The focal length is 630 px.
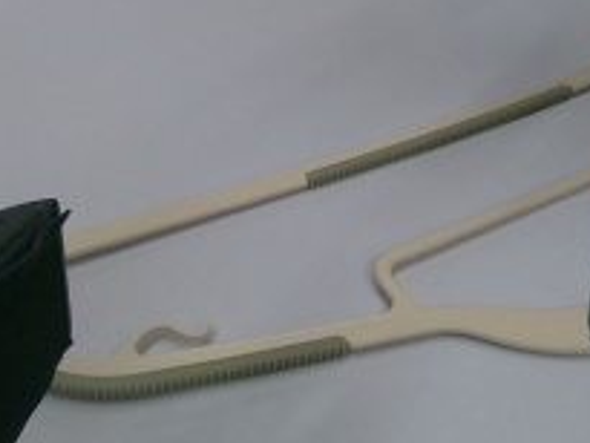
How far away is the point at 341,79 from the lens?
0.31 meters

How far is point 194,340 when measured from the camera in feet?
0.68

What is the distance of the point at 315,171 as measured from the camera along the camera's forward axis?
0.26m

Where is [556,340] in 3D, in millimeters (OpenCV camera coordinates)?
(85, 39, 210)

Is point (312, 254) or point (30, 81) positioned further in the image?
point (30, 81)

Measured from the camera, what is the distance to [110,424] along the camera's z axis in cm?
18.5

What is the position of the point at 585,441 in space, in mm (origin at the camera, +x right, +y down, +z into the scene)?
(86, 65, 192)

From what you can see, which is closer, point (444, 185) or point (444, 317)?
point (444, 317)

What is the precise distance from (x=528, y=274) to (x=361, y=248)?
61 millimetres

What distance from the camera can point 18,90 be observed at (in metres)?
0.29

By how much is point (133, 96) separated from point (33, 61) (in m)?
0.06

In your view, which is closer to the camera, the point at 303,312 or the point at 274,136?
the point at 303,312

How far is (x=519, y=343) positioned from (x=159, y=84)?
7.70 inches

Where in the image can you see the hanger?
[438,136]

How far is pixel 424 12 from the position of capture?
356mm

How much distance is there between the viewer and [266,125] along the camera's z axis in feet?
0.93

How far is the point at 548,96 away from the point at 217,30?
0.565 ft

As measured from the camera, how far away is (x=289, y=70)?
0.31 metres
